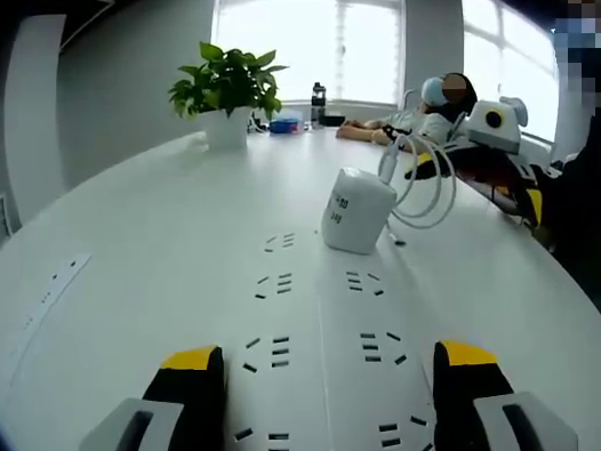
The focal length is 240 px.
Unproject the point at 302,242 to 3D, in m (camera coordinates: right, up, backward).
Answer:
(0.001, -0.013, -0.180)

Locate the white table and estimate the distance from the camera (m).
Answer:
(152, 212), 0.307 m

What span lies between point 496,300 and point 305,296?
6.36 inches

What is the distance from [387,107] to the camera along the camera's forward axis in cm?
196.6

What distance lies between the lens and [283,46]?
1769mm

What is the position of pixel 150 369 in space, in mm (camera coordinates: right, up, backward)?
(-96, -87, -109)

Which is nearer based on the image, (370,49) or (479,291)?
(479,291)

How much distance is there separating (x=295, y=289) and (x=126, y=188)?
0.504 metres

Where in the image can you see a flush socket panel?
(49, 292)

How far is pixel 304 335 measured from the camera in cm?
9.8

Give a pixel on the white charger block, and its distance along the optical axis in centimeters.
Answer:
[359, 209], 14.6 centimeters

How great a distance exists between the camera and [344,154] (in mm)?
568

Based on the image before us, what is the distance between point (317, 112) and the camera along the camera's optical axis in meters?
1.129

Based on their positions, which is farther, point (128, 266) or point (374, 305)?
point (128, 266)

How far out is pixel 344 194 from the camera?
5.67 inches

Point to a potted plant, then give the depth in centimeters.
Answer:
(227,87), 58.2 centimeters

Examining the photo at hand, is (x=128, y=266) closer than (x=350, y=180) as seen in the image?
No

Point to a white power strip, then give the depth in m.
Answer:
(318, 292), 0.125 m

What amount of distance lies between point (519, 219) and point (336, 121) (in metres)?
1.109

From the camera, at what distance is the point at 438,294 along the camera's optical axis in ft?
0.526

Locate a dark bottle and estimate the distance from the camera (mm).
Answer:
[318,101], 1099 mm

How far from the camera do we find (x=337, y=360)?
3.28 inches

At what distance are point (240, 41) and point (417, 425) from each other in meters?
2.544
